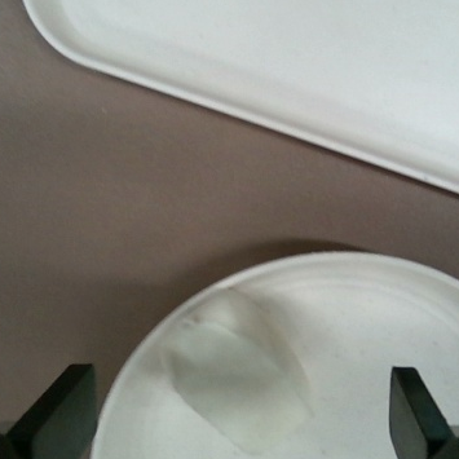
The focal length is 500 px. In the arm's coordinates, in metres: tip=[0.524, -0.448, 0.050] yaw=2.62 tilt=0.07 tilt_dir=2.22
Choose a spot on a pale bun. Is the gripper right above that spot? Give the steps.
Pale bun: pixel (245, 380)
Spot straight below the gripper: (243, 354)
Gap right in the picture ≈ 0.001 m
Gap up in the picture ≈ -0.011 m
Picture right, in the arm's axes = (cos(yaw), sin(yaw)) = (cos(2.62), sin(2.62)) = (-0.867, 0.498)
Picture up, in the arm's axes = (-sin(yaw), cos(yaw)) = (-0.498, -0.867)
Move = gap right × picture right + gap up × picture up = 0.001 × (-0.867, 0.498) + (-0.011) × (-0.498, -0.867) = (0.005, 0.010) m
Target = tip + move = (0.524, -0.448) + (0.005, 0.010) = (0.529, -0.438) m
Distance to move = √(0.005² + 0.010²) = 0.011 m
Lined up (within 0.02 m)? 0.011 < 0.02, so yes
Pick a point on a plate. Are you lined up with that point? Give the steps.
Plate: pixel (450, 357)
Spot straight below the gripper: (243, 354)
Gap right in the picture ≈ 0.091 m
Gap up in the picture ≈ -0.012 m
Picture right, in the arm's axes = (cos(yaw), sin(yaw)) = (cos(2.62), sin(2.62)) = (-0.867, 0.498)
Picture up, in the arm's axes = (-sin(yaw), cos(yaw)) = (-0.498, -0.867)
Move = gap right × picture right + gap up × picture up = 0.091 × (-0.867, 0.498) + (-0.012) × (-0.498, -0.867) = (-0.073, 0.056) m
Target = tip + move = (0.524, -0.448) + (-0.073, 0.056) = (0.451, -0.392) m
Distance to move = √((-0.073)² + 0.056²) = 0.092 m
Lined up (within 0.02 m)? 0.092 ≥ 0.02, so no
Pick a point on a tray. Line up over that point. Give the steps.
Tray: pixel (374, 34)
Spot straight below the gripper: (243, 354)
Gap right in the picture ≈ 0.057 m
Gap up in the picture ≈ 0.126 m
Picture right, in the arm's axes = (cos(yaw), sin(yaw)) = (cos(2.62), sin(2.62)) = (-0.867, 0.498)
Picture up, in the arm's axes = (-sin(yaw), cos(yaw)) = (-0.498, -0.867)
Move = gap right × picture right + gap up × picture up = 0.057 × (-0.867, 0.498) + 0.126 × (-0.498, -0.867) = (-0.112, -0.081) m
Target = tip + move = (0.524, -0.448) + (-0.112, -0.081) = (0.412, -0.529) m
Distance to move = √((-0.112)² + (-0.081)²) = 0.138 m
Lined up to begin with (within 0.02 m)? 0.138 ≥ 0.02, so no
